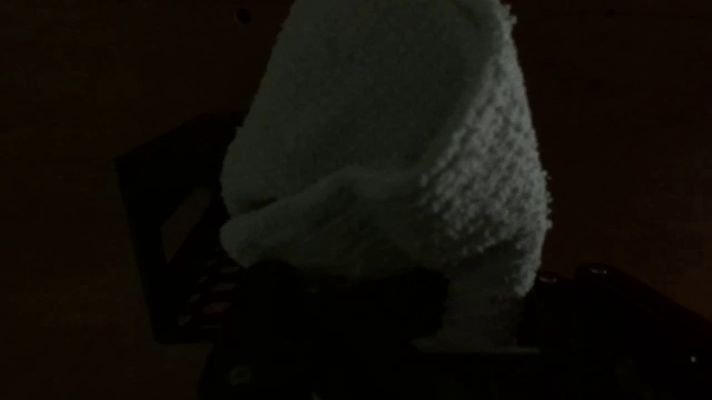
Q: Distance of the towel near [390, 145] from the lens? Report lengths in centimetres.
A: 10.8
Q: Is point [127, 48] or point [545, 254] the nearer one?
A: point [127, 48]
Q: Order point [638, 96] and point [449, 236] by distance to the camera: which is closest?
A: point [449, 236]
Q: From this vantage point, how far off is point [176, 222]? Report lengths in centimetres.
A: 29.3
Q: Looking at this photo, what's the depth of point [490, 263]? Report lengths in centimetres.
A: 11.4
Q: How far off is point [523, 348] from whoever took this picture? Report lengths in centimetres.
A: 8.9
